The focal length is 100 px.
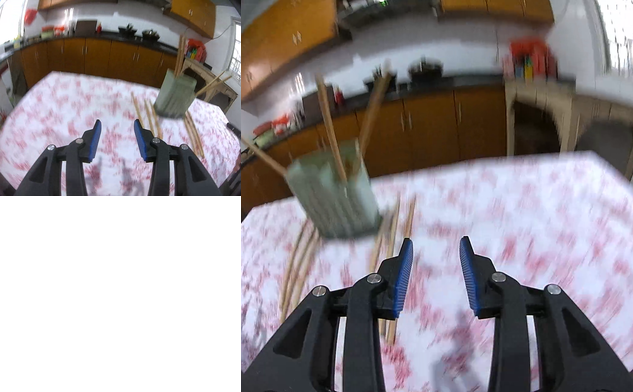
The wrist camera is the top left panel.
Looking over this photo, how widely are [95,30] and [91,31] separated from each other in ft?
0.27

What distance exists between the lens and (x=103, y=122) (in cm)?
25.9

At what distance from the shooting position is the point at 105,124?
257 millimetres

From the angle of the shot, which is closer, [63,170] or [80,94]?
[63,170]

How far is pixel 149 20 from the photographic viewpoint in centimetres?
138.2

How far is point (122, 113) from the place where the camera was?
0.984ft

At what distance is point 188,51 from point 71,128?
2.28 metres

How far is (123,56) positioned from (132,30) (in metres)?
0.46

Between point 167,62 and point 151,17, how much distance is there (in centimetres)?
99.0

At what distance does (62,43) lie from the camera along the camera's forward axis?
46.03 inches

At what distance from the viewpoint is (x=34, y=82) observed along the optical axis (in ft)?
3.68

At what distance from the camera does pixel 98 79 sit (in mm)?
435

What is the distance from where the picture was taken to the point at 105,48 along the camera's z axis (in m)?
1.26

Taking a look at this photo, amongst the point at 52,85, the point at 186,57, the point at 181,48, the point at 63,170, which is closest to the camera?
the point at 63,170

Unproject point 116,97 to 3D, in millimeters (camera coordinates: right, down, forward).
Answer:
(-16, -3, 357)

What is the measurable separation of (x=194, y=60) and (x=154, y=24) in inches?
42.35

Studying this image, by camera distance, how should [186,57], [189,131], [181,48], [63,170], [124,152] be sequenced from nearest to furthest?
[63,170], [181,48], [124,152], [189,131], [186,57]

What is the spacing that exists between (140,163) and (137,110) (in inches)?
6.84

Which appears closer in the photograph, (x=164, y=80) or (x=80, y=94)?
(x=164, y=80)

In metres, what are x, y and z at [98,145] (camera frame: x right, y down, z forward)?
(-0.049, 0.110, 0.203)

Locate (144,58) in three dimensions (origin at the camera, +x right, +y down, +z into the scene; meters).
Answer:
(0.357, -0.582, 1.336)

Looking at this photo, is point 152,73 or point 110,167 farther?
point 152,73

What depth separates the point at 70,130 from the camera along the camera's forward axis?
0.21m
